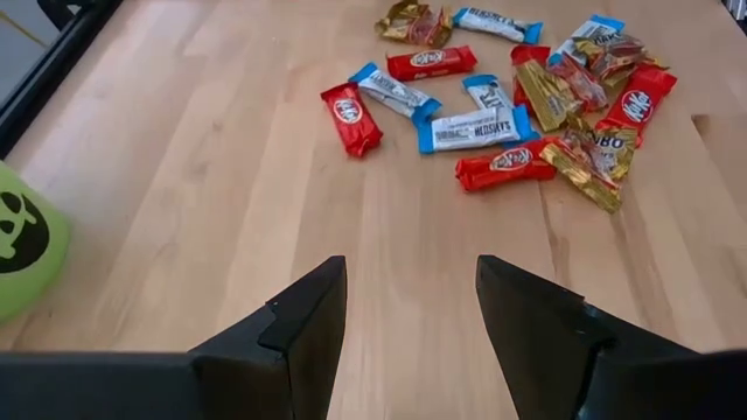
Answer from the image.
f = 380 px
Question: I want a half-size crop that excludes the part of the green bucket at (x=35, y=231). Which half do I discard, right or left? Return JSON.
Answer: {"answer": "left"}

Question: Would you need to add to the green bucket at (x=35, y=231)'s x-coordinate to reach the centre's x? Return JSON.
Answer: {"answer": "yes"}

